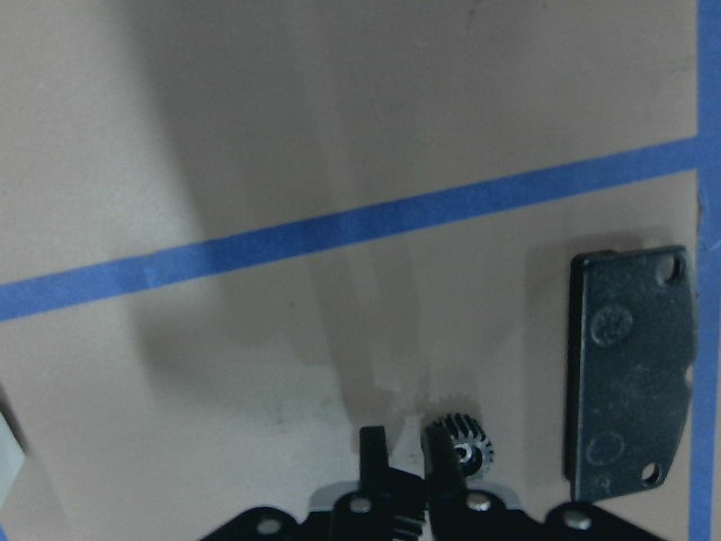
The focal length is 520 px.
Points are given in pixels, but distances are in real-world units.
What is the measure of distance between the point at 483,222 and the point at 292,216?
0.185ft

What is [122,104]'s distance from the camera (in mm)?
131

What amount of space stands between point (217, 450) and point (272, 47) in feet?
0.391

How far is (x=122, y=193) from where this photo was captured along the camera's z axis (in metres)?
0.137

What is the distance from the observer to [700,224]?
16.7cm

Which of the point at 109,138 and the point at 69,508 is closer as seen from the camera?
the point at 109,138

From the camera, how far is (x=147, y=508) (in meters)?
0.166

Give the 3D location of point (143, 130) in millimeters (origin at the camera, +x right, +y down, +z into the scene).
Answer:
(-56, -37, 134)

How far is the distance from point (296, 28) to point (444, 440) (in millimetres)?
118

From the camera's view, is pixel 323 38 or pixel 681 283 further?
pixel 681 283

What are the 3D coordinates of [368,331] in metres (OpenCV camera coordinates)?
(0.002, 0.018, 0.160)

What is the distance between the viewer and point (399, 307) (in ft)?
0.523

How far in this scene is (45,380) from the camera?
149mm

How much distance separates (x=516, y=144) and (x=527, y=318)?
5.5 centimetres

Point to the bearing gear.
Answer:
(464, 448)

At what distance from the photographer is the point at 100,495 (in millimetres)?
162

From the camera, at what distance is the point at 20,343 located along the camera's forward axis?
14.5cm
